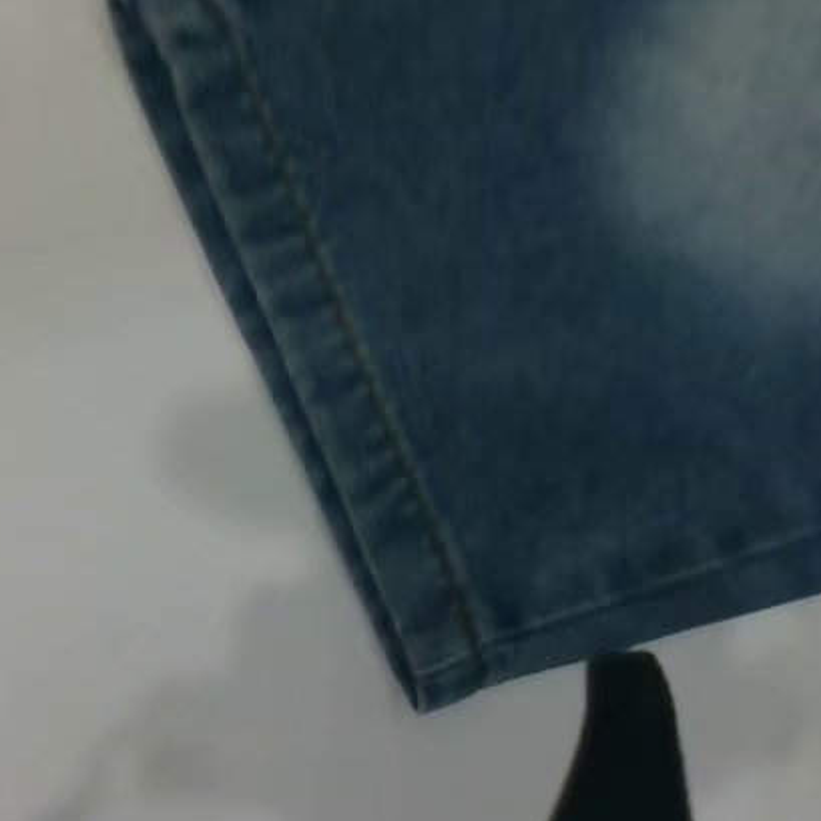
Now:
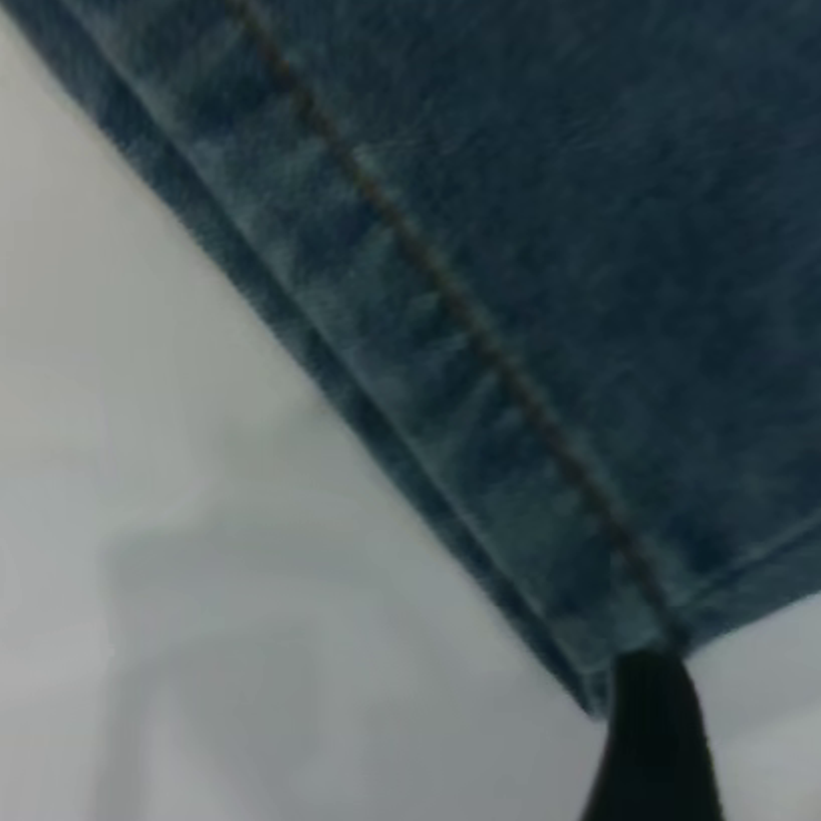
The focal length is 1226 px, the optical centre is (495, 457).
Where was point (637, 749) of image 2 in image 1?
on the gripper
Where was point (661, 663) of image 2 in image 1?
on the gripper
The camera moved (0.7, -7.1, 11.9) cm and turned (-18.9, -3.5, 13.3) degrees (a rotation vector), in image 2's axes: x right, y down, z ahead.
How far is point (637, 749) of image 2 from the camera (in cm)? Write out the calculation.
In image 1: it moves with the camera, so can't triangulate
Estimated depth ≈ 10.3 cm
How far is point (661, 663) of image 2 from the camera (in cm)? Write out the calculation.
In image 1: it moves with the camera, so can't triangulate
Estimated depth ≈ 11.9 cm
